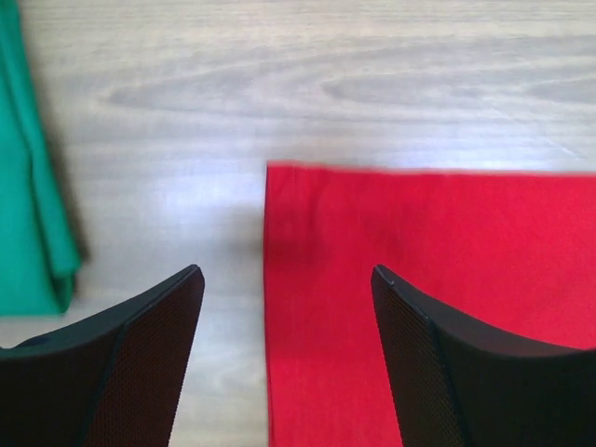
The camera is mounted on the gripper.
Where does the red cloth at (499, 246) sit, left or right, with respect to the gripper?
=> Right
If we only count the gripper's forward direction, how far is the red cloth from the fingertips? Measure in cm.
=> 4.3 cm
